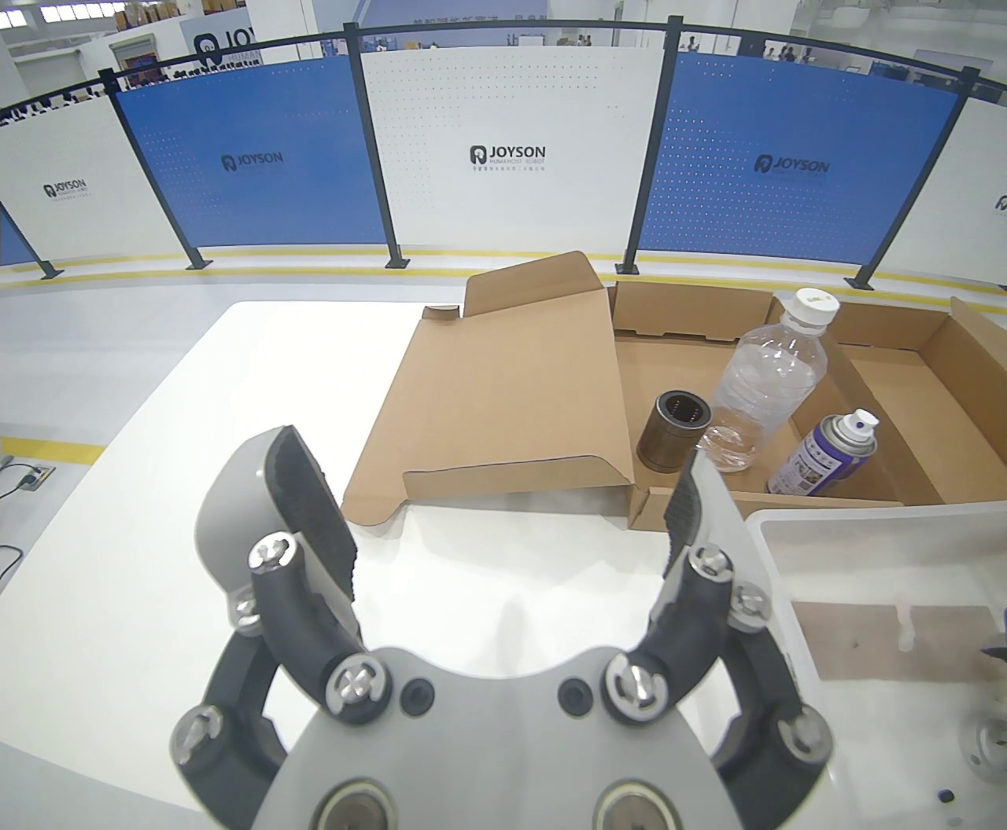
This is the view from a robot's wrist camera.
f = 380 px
Query: For a two-finger grasp, how wide is the dark cylinder? No need to be exact. Spell it out.
Result: Five centimetres
Query: What's the straight distance from the dark cylinder seen at (x=673, y=431) over to the spray can seen at (x=826, y=457)? No need to be exact. Spell it out.
Result: Twelve centimetres
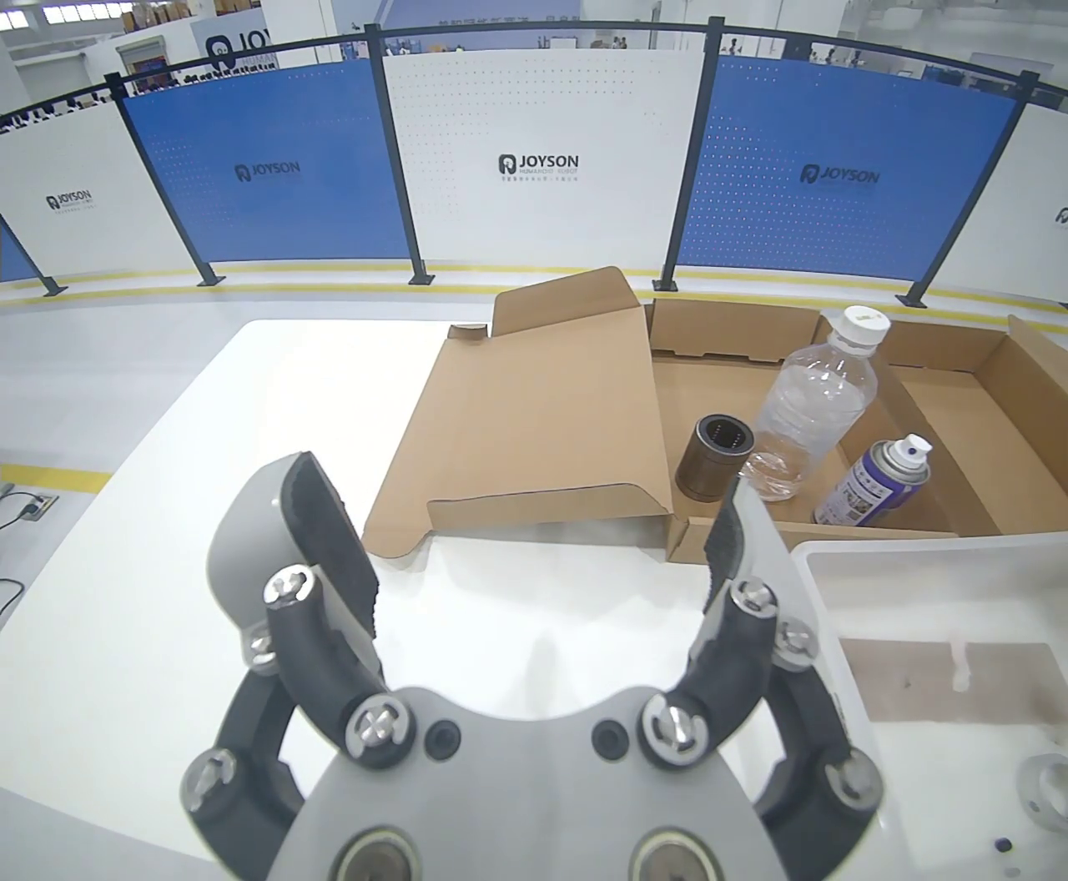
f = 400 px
Query: For a two-finger grasp, how wide is the dark metal sleeve? No need to be exact. Spell it out.
Result: Five centimetres
Query: What's the straight distance from the small spray can seen at (x=876, y=485) over to the dark metal sleeve seen at (x=712, y=458)? No need to be exact. Spell it out.
Result: Twelve centimetres
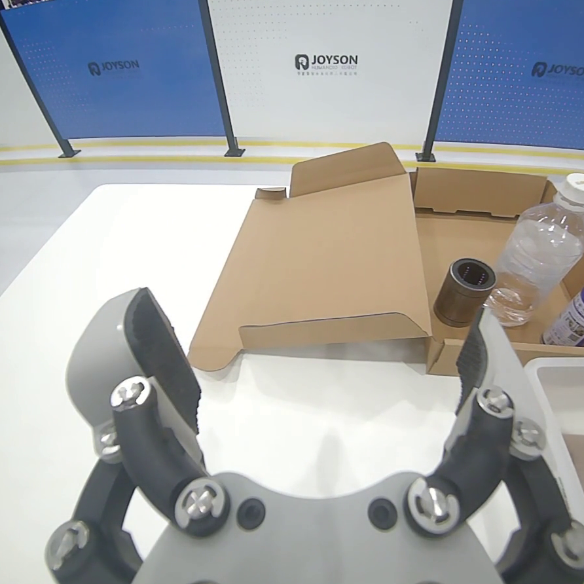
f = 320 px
Query: For a two-finger grasp, how wide is the black cylinder? No need to be exact. Spell it out.
Result: Five centimetres
